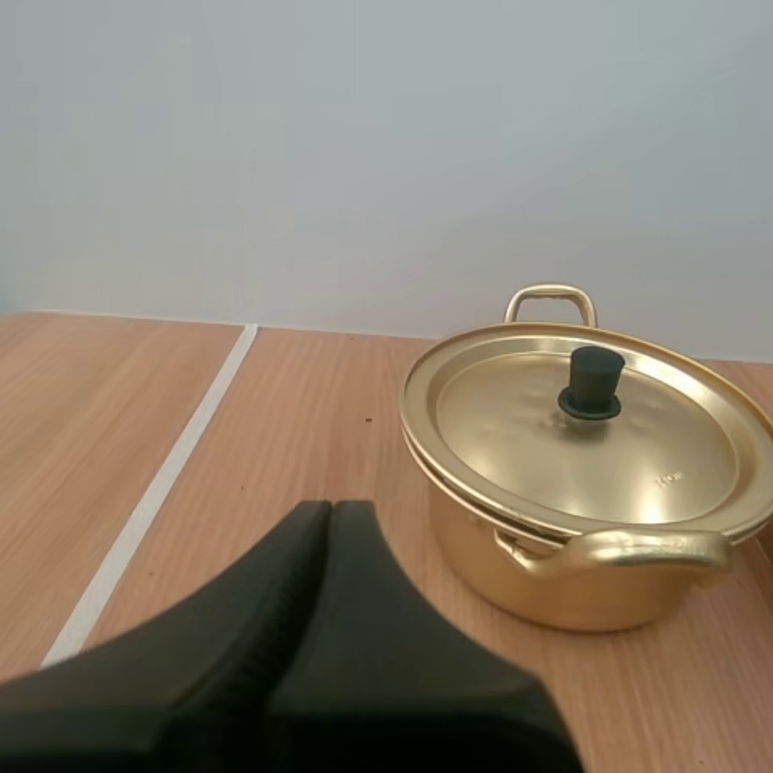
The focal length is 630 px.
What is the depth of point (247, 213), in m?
0.451
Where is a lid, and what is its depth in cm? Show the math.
Position in the image: (570, 430)
Opposite edges: (438, 344), (749, 533)
Size in pixels = sqrt((749 - 438)^2 + (533 - 344)^2) = 364 px
Actual size: about 16.8 cm
Distance from the camera = focal length * actual size / size in pixels = 630 * 16.8 / 364 = 29.1 cm
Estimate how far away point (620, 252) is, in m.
0.445
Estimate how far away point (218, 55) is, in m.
0.397
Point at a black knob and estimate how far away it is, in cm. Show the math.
Position in the image: (588, 398)
Opposite edges: (588, 419), (594, 347)
Size in pixels = sqrt((594 - 588)^2 + (419 - 347)^2) = 72 px
Actual size: about 3.2 cm
Distance from the camera = focal length * actual size / size in pixels = 630 * 3.2 / 72 = 28.0 cm
